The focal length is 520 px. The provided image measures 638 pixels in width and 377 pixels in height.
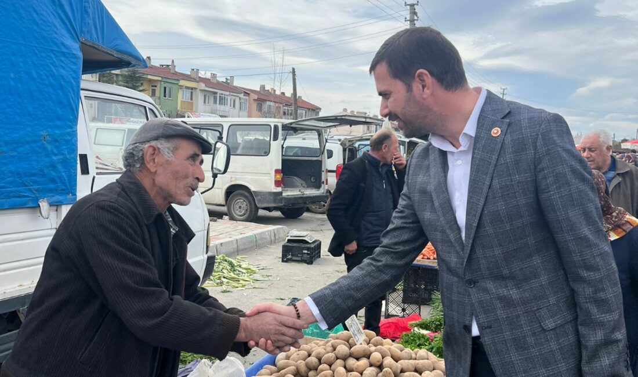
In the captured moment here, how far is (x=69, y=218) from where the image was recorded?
6.83 feet

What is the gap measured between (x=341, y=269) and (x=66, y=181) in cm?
593

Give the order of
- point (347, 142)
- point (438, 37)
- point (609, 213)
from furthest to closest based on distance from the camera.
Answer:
point (347, 142)
point (609, 213)
point (438, 37)

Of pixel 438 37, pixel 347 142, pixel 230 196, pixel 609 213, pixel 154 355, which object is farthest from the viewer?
pixel 347 142

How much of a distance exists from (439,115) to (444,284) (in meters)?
0.65

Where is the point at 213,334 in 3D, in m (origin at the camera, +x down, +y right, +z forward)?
(0.61, -0.45, 2.19)

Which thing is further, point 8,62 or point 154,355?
point 8,62

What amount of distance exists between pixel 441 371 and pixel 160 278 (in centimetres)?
239

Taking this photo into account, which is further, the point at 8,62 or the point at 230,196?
the point at 230,196

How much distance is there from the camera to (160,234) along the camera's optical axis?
2.29m

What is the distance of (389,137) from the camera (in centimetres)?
539

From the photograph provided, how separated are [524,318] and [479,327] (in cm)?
15

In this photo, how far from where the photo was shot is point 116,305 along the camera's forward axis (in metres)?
2.00

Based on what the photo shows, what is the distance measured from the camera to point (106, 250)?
200 cm

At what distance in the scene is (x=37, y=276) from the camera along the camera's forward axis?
367 cm

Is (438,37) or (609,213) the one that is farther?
(609,213)

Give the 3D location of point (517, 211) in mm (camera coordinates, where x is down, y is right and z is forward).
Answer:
(77, 664, 1741)

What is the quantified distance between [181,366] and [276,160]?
7840 mm

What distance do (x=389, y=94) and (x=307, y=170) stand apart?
468 inches

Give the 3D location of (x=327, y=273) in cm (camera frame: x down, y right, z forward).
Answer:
(143, 15, 873)

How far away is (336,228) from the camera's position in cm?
542

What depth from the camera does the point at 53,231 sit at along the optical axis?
3764 millimetres

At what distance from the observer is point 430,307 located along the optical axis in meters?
6.45
